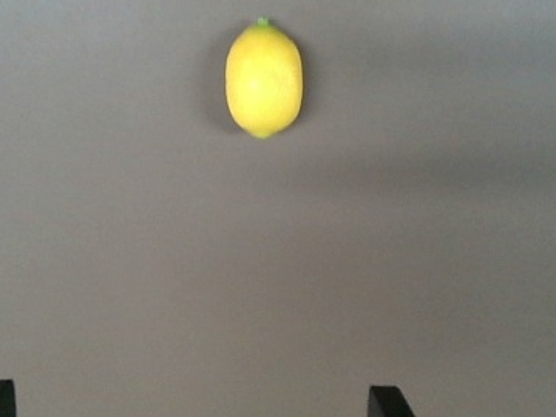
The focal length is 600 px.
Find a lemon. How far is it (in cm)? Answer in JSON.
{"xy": [264, 88], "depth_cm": 45.3}
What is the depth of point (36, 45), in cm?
50.3
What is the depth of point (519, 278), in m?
0.56
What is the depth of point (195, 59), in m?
0.51
